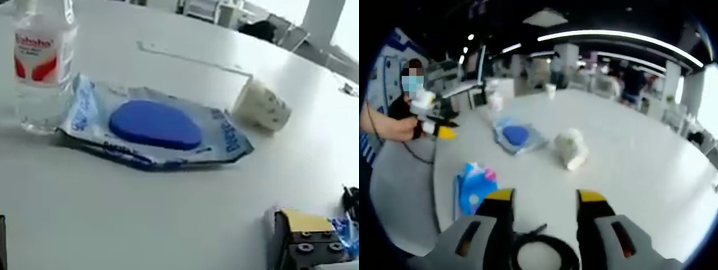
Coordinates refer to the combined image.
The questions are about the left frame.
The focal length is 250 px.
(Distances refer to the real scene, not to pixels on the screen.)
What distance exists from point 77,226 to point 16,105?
0.172m

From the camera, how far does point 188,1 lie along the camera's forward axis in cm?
295.6

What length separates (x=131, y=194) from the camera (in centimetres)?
21.2

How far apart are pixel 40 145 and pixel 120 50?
0.310 metres

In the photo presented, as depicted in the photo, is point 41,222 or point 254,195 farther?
point 254,195

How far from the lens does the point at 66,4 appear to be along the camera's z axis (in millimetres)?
165

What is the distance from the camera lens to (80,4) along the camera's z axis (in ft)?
2.404

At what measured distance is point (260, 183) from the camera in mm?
282

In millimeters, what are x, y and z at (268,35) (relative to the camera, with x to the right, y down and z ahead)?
(1030, -1051, 2460)

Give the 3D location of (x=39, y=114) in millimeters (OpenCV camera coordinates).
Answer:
(-134, -19, 209)

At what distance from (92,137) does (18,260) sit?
0.140m

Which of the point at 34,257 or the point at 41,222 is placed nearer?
the point at 34,257

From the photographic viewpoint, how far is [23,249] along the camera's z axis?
13.5 centimetres

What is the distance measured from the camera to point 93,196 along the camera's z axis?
0.195 meters

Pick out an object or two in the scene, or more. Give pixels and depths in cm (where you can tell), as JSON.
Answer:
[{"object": "clear water bottle", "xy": [45, 46]}, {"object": "flat blue packet", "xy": [155, 125], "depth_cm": 28.3}]

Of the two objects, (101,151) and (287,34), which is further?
(287,34)

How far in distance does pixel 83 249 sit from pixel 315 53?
267.8 cm

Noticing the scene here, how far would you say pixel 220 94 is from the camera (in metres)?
0.447
